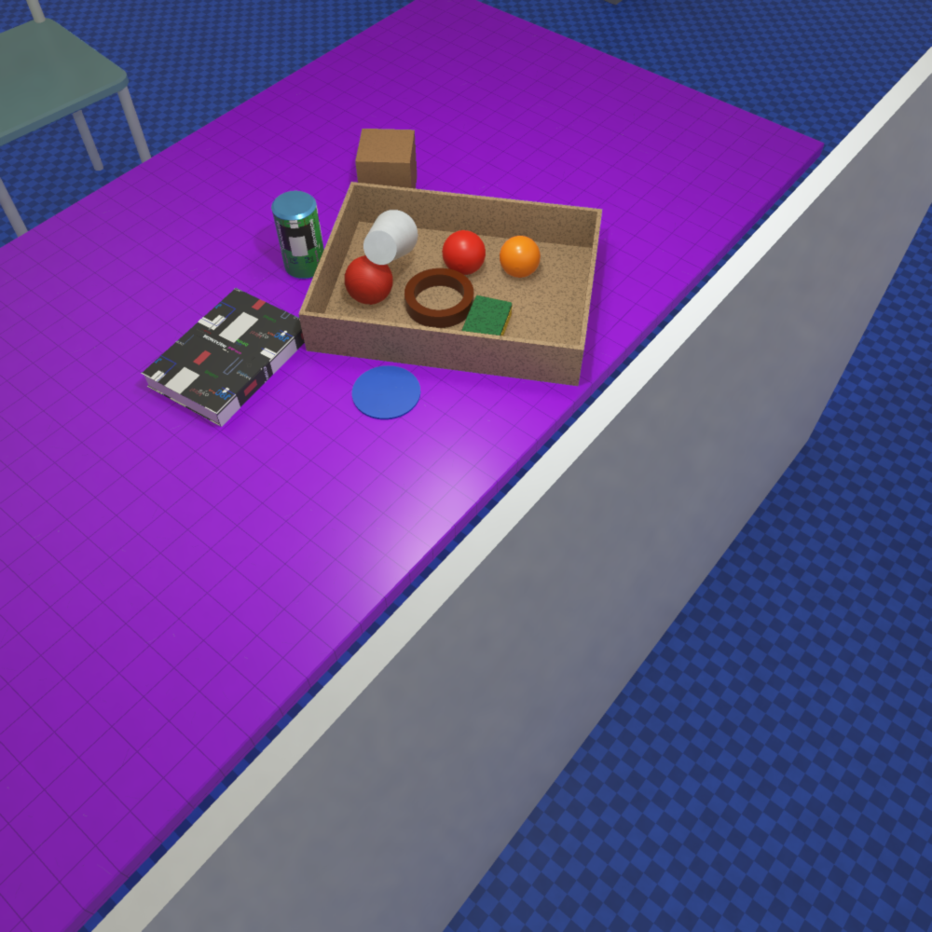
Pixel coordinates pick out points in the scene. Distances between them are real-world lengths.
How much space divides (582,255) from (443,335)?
1.081 ft

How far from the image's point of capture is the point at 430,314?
4.255ft

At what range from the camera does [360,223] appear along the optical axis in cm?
145.4

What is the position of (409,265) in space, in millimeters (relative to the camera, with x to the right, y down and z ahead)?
(-89, -318, 1394)

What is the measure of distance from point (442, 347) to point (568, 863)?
953 mm

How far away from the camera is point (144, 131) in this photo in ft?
9.27

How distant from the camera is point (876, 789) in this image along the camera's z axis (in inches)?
64.12

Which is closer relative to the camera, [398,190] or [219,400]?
[219,400]

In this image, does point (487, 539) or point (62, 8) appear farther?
point (62, 8)

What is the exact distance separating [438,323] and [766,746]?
1034mm

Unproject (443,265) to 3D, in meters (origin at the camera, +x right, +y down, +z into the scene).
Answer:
(-0.036, -0.318, 1.394)

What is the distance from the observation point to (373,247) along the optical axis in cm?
126.5

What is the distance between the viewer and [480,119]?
5.339ft

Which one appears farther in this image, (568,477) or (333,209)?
(333,209)

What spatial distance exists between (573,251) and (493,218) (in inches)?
5.46

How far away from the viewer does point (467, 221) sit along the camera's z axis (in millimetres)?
1417

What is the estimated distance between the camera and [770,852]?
156.6cm
